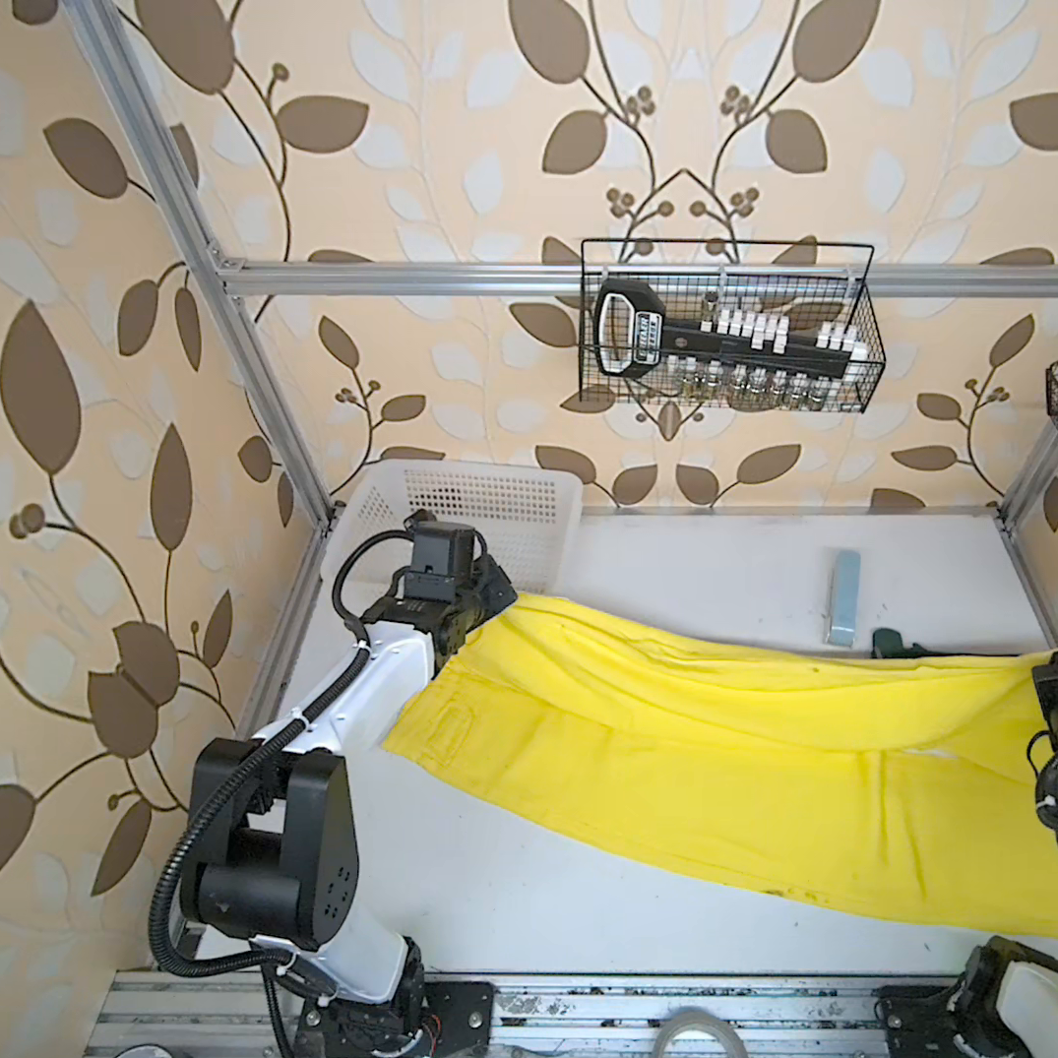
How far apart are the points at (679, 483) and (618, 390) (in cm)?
20.3
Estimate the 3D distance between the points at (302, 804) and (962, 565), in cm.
104.9
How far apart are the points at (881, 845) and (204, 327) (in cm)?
107.7
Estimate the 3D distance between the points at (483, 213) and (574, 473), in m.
0.391
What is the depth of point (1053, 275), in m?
0.930
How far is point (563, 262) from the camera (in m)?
0.914
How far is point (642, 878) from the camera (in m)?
0.856
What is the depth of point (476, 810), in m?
0.913
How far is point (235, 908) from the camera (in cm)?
45.9
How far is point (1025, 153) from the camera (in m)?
0.833
